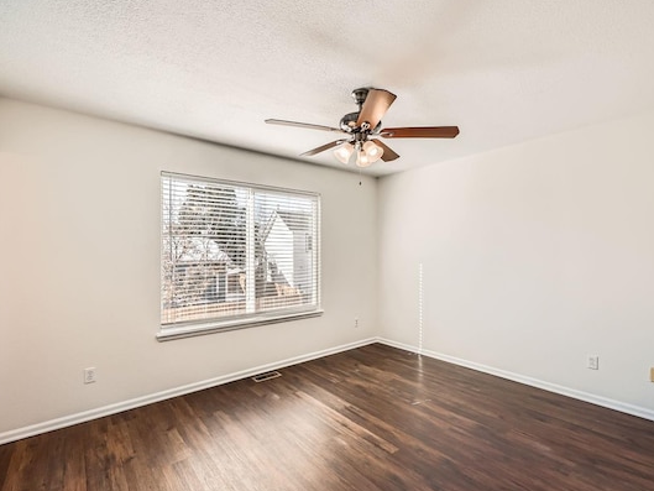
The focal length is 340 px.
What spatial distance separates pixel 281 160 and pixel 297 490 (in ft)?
10.4

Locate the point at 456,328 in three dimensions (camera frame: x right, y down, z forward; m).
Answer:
(1.54, 0.98, 3.88)

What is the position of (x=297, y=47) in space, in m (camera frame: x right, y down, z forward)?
(-0.15, -1.08, 1.86)

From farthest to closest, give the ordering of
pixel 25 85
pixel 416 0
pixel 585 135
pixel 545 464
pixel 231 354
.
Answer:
pixel 231 354
pixel 585 135
pixel 25 85
pixel 545 464
pixel 416 0

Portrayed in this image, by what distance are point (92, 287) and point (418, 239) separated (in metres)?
3.46

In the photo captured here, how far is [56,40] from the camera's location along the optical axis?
1.88 metres

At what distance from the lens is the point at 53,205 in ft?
8.82

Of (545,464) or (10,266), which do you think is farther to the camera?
(10,266)

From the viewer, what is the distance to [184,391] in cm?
323

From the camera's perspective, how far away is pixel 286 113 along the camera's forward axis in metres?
2.71

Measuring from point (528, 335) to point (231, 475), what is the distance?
2.89 metres

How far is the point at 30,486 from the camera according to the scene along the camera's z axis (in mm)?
2007

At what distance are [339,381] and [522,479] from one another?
185cm

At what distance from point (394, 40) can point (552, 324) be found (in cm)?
288

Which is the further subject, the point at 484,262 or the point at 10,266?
the point at 484,262

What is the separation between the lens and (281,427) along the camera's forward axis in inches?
101

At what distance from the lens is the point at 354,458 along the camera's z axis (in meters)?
2.15

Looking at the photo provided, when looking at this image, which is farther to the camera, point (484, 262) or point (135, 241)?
point (484, 262)

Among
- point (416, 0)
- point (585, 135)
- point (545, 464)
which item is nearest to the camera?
point (416, 0)

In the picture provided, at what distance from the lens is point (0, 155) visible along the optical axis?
2.52m

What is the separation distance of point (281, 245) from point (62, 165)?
2.07 meters

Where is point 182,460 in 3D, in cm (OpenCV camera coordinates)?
(-91, 137, 219)

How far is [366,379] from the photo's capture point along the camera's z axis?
3.50 metres
